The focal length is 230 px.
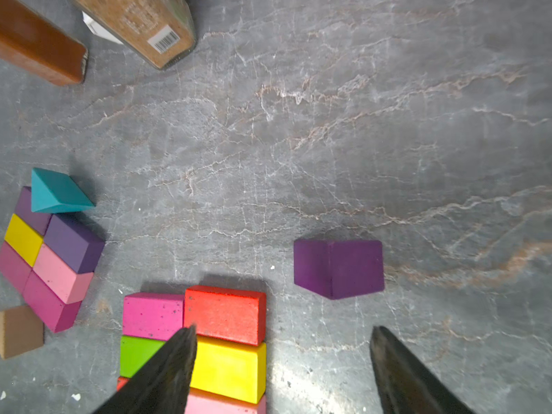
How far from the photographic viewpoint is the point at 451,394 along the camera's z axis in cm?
6.1

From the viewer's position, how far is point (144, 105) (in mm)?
226

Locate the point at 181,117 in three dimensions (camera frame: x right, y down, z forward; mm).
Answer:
(-84, -74, 209)

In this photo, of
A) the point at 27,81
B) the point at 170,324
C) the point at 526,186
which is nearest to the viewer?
the point at 526,186

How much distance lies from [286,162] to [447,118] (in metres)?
0.10

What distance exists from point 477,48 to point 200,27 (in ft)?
0.70

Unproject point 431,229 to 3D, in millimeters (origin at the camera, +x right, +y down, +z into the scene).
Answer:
(94, 12, 137)

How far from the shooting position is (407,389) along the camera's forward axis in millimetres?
69

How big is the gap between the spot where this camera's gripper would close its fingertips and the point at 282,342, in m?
0.08

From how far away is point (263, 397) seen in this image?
0.16 metres

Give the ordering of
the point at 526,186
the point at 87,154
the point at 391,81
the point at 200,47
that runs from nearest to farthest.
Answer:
the point at 526,186 → the point at 391,81 → the point at 200,47 → the point at 87,154

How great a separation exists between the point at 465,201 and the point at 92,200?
1.031ft

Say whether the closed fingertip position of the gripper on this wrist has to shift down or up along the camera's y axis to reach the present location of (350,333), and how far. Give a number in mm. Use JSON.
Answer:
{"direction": "down", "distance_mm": 25}

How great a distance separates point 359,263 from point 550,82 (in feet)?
0.46

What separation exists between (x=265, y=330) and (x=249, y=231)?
6.8 centimetres

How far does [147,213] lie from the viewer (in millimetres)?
213

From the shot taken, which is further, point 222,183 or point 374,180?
point 222,183

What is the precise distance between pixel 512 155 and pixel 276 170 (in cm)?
14.1

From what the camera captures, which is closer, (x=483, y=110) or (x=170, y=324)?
(x=483, y=110)

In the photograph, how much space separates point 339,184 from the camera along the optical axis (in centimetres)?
15.7

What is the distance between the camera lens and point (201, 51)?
208mm

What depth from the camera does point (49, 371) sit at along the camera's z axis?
0.785ft

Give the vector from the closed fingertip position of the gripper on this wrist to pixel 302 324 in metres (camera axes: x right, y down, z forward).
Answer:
(0.015, 0.025, 0.064)

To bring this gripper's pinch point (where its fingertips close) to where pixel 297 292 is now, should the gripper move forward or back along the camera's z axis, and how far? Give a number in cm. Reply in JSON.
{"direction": "forward", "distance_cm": 6.7}

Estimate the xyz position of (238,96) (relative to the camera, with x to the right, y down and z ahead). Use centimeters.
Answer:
(-3.1, -8.4, 19.1)

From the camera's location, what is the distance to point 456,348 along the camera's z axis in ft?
0.42
